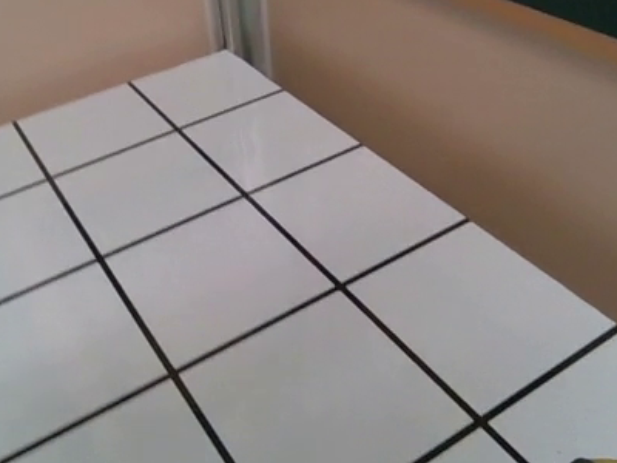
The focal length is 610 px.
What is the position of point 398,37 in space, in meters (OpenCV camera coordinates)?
(0.058, -0.125, 0.411)

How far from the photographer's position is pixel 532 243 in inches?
14.31

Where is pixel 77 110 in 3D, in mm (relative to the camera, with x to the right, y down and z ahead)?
(-186, -97, 482)

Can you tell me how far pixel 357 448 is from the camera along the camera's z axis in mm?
256

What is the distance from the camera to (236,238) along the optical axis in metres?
0.36

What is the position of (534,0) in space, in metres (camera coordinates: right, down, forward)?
(0.113, -0.115, 0.324)

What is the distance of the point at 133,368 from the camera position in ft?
0.95

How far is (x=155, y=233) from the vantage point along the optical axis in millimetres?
366

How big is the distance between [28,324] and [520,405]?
0.812 feet

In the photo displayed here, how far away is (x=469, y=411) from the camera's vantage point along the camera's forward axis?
0.887ft

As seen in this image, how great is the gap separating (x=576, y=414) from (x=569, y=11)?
0.19m

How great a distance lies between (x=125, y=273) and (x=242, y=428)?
12.4 centimetres

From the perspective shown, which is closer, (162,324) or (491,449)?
(491,449)

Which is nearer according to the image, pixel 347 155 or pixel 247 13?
pixel 347 155

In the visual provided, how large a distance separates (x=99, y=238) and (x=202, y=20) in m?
0.27

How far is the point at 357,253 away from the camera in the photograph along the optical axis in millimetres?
349

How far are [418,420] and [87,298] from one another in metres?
0.19

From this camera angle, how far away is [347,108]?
482 millimetres

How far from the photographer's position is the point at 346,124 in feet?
1.61

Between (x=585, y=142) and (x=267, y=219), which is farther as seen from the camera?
(x=267, y=219)

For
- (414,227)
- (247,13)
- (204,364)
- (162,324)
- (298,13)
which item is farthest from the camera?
(247,13)

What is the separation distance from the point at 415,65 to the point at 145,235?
20.3 cm

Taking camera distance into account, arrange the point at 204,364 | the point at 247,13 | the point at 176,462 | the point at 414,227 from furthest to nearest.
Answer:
the point at 247,13 → the point at 414,227 → the point at 204,364 → the point at 176,462
